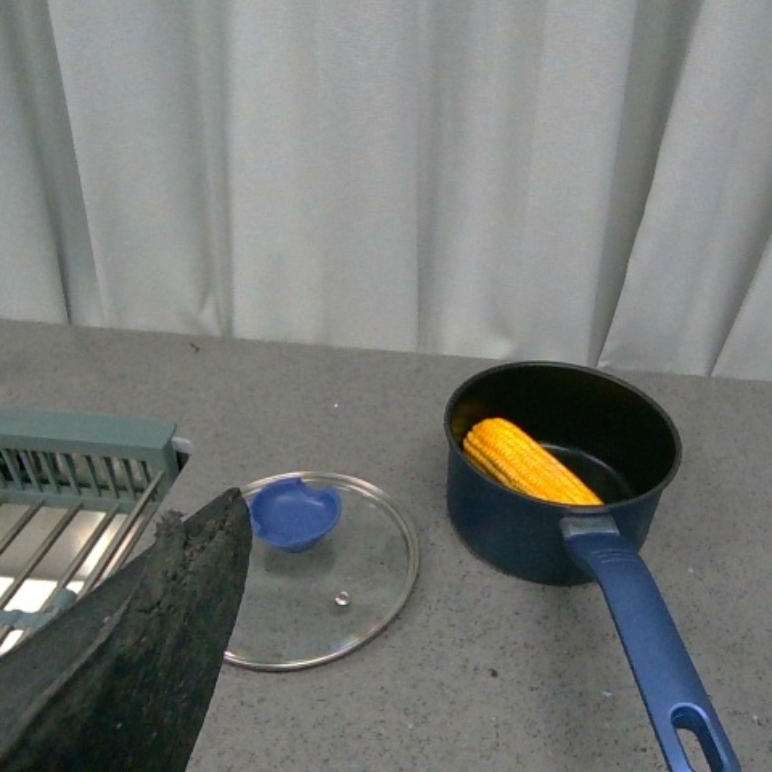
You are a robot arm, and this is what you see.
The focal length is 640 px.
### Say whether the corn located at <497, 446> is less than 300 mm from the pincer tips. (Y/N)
N

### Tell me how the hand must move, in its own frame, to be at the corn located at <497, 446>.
24 mm to the right; 214 mm down; 330 mm forward

